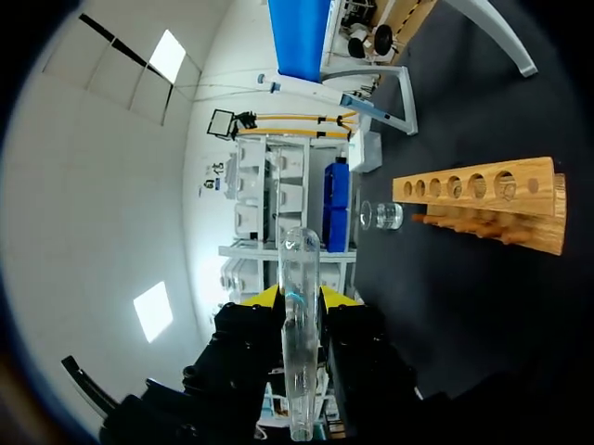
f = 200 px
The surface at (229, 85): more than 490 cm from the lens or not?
no
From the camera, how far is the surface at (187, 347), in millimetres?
about 2198 mm
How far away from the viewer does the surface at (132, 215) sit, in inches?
about 56.5 in
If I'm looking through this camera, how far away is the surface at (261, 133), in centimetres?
about 165.7 cm
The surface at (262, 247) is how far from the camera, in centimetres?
about 187.7 cm
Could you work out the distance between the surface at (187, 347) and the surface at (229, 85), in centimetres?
about 403.0 cm
